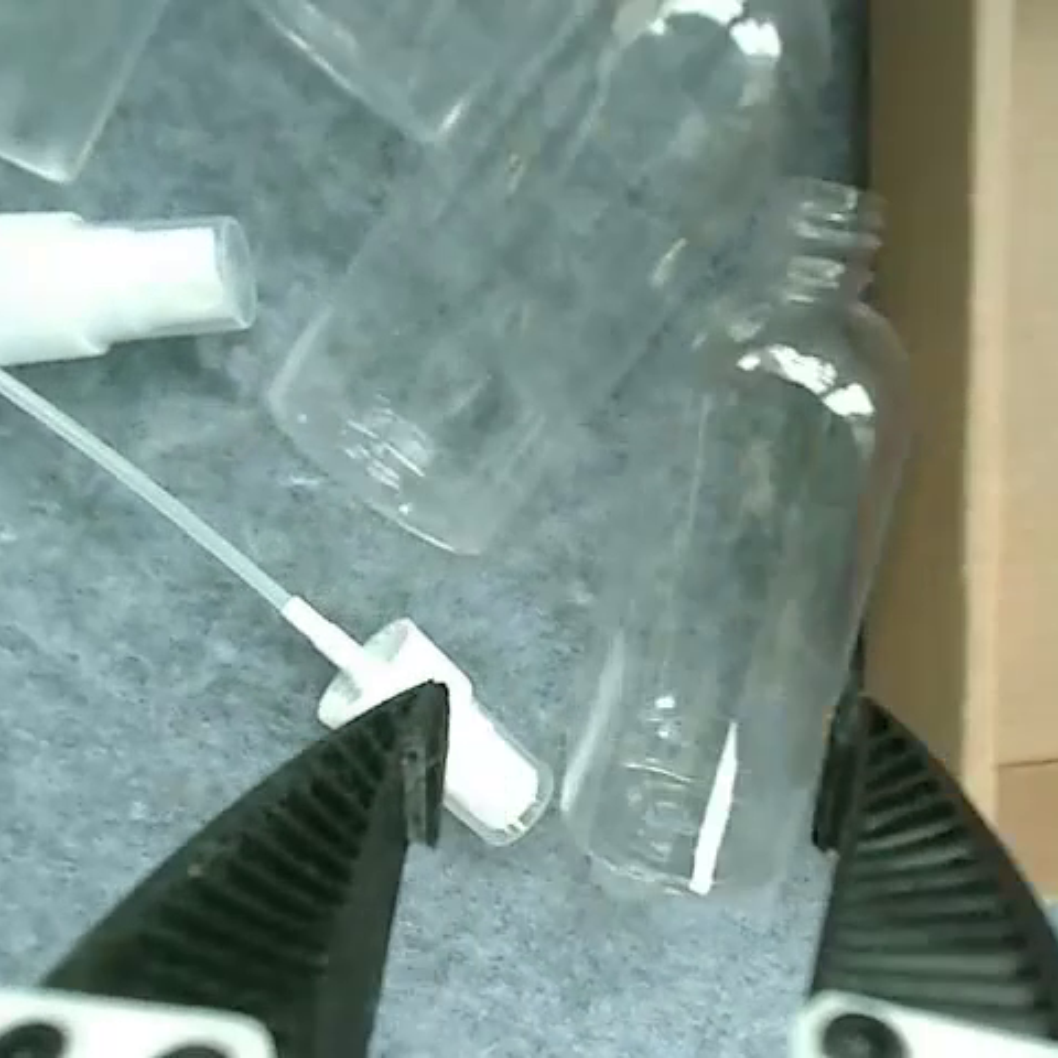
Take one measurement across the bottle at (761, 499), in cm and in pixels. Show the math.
Physical size ≈ 13.8 cm
Edges: (652, 892), (848, 189)
Size in the image = √((848 − 652)² + (892 − 189)²) = 730 px
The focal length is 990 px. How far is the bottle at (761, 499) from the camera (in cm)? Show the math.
Distance = focal length × physical size / size in the image = 990 × 13.8 / 730 = 18.7 cm
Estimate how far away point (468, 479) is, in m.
0.178
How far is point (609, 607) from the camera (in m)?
0.186
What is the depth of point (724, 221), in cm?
17.1
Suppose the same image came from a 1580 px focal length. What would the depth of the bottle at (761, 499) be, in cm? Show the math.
Distance = focal length × physical size / size in the image = 1580 × 13.8 / 730 = 29.9 cm
